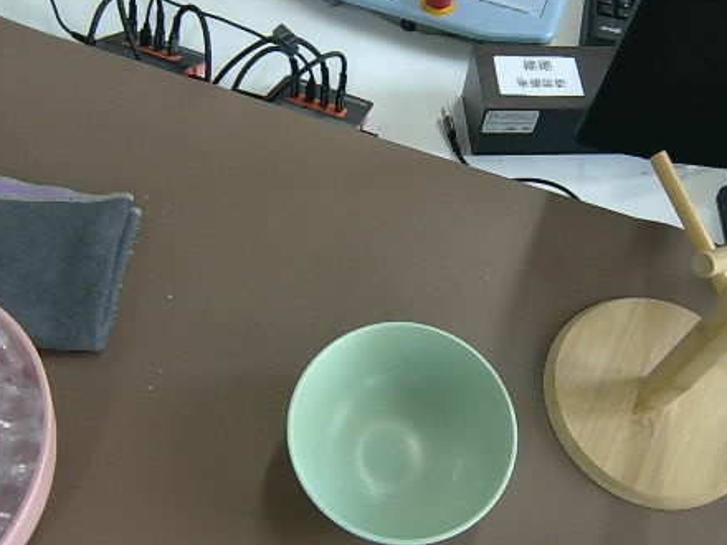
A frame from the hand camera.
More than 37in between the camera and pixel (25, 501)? no
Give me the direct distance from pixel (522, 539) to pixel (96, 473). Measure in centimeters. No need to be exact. Best guess: 27cm.
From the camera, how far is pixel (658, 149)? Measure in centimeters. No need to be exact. Its depth is about 58cm.
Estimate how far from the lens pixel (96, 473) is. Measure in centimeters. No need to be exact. Somewhere near 48cm.
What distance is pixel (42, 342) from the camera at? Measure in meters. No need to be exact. 0.51m or so.
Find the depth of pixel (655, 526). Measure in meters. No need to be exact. Approximately 0.48m.
